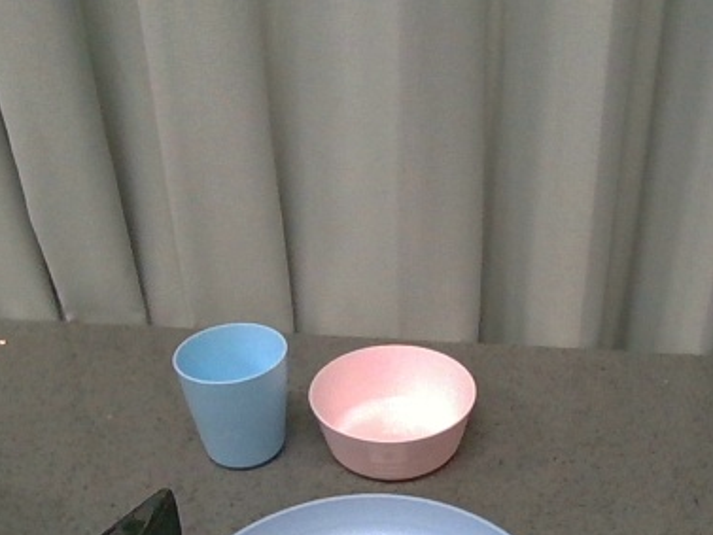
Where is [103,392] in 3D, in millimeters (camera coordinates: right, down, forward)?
(-208, 104, 630)

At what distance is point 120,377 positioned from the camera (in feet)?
2.128

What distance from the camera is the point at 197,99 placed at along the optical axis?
0.605 m

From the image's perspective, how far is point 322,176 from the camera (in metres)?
0.641

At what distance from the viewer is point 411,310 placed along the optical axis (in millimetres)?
674

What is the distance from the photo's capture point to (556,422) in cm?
56.2

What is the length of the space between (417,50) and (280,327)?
11.10 inches

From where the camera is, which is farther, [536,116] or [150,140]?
[150,140]

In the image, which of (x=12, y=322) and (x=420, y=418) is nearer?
(x=420, y=418)

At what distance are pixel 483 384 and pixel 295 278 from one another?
0.199m

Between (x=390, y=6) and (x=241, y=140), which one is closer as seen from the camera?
(x=390, y=6)

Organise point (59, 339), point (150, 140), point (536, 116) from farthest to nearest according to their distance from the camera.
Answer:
1. point (59, 339)
2. point (150, 140)
3. point (536, 116)

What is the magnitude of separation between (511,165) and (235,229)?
24.0 cm

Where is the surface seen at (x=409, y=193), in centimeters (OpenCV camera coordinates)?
(4.4, -5.9, 62.1)

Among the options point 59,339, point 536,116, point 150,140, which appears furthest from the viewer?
point 59,339

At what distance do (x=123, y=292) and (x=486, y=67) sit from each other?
385 millimetres

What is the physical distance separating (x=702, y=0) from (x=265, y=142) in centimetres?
35.0

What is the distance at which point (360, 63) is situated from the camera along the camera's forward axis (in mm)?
584

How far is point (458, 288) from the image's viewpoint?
0.664 metres

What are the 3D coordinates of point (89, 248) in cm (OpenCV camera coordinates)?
(-23.5, -1.5, 69.0)

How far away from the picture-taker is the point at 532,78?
58.8cm

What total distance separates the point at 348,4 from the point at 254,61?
0.280ft

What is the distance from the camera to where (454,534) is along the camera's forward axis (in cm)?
43.3
